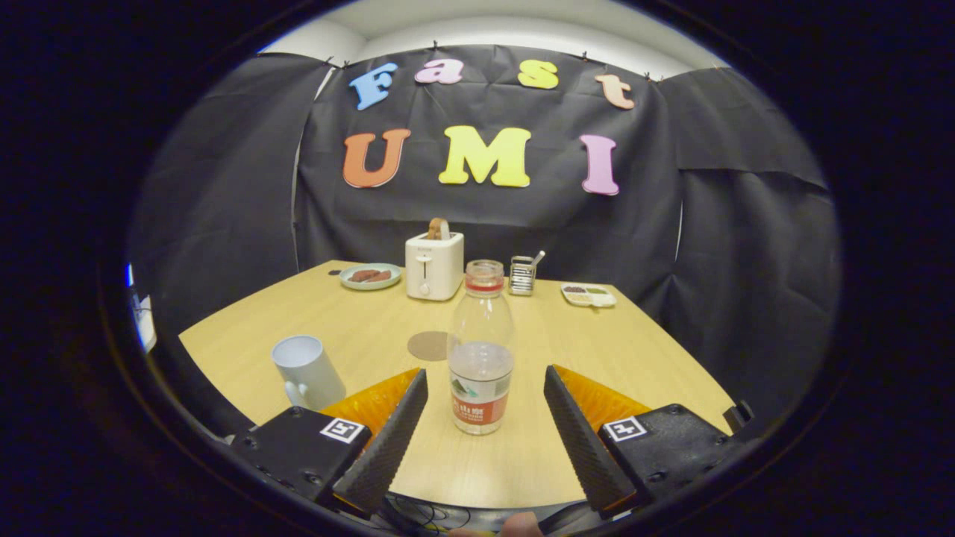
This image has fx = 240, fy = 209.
Operator: If columns are counted from the image's left edge, is the bottle at <482, 325>'s column number minus the cup's negative or positive?
(A) negative
(B) positive
Robot: (B) positive
Operator: Zoomed in at the top of this image and scrolling down, which of the cup or the white toaster comes into view first?
(A) the white toaster
(B) the cup
Robot: (A) the white toaster
Operator: If you cropped inward from the right edge of this photo, which would be cut off first, the cup or the bottle at <482, 325>?
(A) the cup
(B) the bottle
Robot: (B) the bottle
Operator: Suppose the white toaster and the bottle at <482, 325> traded spots. Would the white toaster then be farther from the camera than the bottle at <482, 325>?
(A) yes
(B) no
Robot: (B) no
Operator: Pulled directly away from the camera, would the bottle at <482, 325> lead the way ahead of the white toaster?
(A) no
(B) yes
Robot: (A) no
